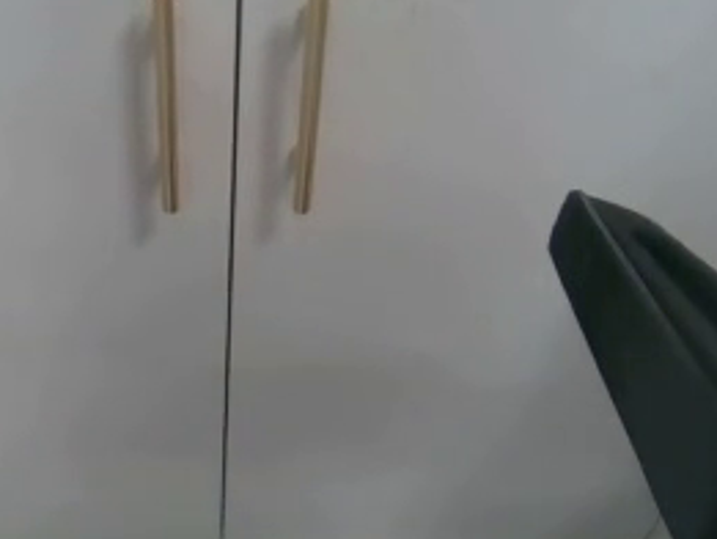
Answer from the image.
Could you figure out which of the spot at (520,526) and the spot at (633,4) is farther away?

The spot at (520,526).

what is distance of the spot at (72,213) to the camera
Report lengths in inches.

21.3 in.

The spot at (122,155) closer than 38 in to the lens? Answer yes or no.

Yes.

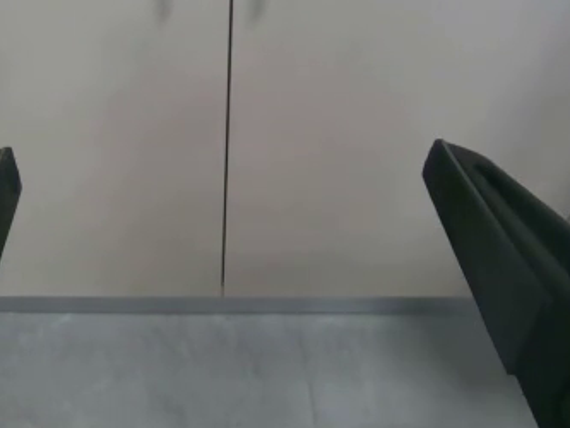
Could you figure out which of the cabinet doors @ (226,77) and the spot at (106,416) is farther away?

The spot at (106,416).

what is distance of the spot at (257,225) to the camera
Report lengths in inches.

25.9 in.

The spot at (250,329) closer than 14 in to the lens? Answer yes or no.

No.

